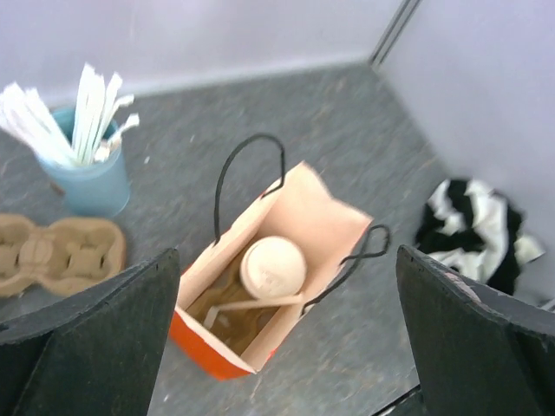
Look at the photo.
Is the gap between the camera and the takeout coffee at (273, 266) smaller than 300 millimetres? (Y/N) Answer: N.
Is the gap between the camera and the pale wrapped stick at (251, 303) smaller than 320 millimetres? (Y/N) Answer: N.
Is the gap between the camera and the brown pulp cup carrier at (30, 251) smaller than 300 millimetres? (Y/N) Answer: N.
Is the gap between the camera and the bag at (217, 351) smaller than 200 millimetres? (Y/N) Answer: N.
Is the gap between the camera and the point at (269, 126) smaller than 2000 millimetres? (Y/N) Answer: Y.
